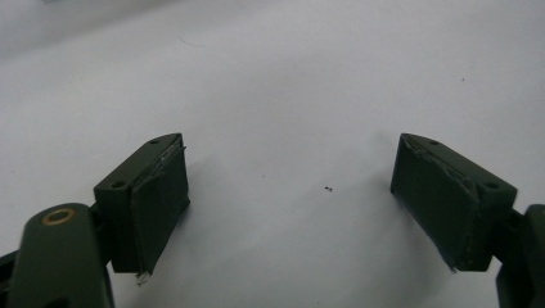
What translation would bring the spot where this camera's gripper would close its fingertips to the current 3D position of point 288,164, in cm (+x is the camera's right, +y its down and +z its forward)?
(-0.4, -0.2, -0.5)

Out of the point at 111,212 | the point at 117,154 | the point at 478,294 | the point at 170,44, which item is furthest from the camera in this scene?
the point at 170,44

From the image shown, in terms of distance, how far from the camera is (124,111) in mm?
118

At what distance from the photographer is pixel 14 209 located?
0.323ft

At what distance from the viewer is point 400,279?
9.0 centimetres

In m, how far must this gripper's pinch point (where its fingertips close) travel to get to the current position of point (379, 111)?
0.045

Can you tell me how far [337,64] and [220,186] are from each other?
3.11 inches

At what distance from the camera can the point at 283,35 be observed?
14.0 cm

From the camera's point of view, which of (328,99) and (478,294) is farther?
(328,99)

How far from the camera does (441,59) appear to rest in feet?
0.440

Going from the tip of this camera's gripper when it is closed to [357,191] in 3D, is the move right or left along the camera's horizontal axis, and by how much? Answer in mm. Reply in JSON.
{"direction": "right", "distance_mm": 22}

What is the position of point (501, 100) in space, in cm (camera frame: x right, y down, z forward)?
(10.3, -2.4, 12.4)

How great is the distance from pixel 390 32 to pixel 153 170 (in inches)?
5.24

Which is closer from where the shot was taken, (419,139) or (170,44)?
(419,139)

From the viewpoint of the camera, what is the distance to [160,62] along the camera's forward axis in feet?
0.428

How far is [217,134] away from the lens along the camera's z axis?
113 millimetres

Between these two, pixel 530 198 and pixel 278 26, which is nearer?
pixel 530 198

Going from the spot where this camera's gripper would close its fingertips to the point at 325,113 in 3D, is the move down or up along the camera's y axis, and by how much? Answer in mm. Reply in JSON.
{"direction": "up", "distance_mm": 24}

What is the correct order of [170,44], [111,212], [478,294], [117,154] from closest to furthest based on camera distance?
[111,212], [478,294], [117,154], [170,44]

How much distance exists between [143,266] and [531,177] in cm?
13.8

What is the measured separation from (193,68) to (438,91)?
11.3 cm

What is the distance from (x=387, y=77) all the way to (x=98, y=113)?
12.9 centimetres

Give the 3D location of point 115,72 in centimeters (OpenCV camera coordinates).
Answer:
(-7.2, -3.7, 12.7)

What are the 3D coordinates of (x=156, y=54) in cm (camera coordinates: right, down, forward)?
(-5.5, -4.7, 13.3)

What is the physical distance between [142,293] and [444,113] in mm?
135

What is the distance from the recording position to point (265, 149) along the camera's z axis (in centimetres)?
11.1

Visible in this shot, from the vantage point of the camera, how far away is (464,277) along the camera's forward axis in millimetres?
90
